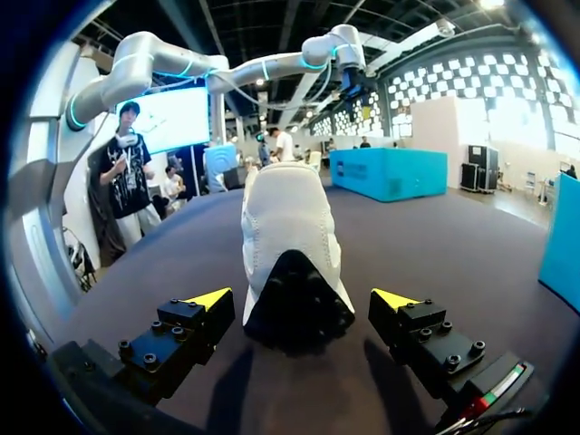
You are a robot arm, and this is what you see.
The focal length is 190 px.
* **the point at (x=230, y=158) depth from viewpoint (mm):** 2832
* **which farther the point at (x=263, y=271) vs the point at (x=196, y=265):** point at (x=196, y=265)
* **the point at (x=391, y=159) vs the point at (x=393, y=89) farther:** point at (x=393, y=89)
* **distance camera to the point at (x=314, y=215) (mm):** 106
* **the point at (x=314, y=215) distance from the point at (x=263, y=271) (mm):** 44
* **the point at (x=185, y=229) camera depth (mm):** 398
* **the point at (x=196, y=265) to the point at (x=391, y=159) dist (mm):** 474
